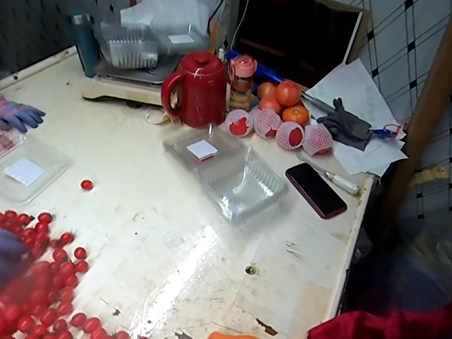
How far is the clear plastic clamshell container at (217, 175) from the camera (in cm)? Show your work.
Edges: (192, 129), (263, 210)
Real span across the line of sight ≈ 29.0 cm
Span in pixels = √((263 - 192)² + (210 - 129)²) = 108 px
Focal length ≈ 290 px
Depth = focal length · real span / span in pixels = 290 · 29.0 / 108 = 77.9 cm
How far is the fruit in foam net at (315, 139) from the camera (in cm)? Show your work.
Edges: (316, 122), (316, 154)
Real span across the line of sight ≈ 9.4 cm
Span in pixels = 154 - 122 = 32 px
Depth = focal length · real span / span in pixels = 290 · 9.4 / 32 = 85.2 cm
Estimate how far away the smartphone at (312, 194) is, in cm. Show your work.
Edges: (292, 166), (337, 215)
Real span across the line of sight ≈ 17.6 cm
Span in pixels = √((337 - 292)² + (215 - 166)²) = 67 px
Depth = focal length · real span / span in pixels = 290 · 17.6 / 67 = 76.2 cm
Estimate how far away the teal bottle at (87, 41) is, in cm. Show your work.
Edges: (74, 14), (93, 77)
Real span across the line of sight ≈ 22.8 cm
Span in pixels = √((93 - 74)² + (77 - 14)²) = 66 px
Depth = focal length · real span / span in pixels = 290 · 22.8 / 66 = 100.2 cm
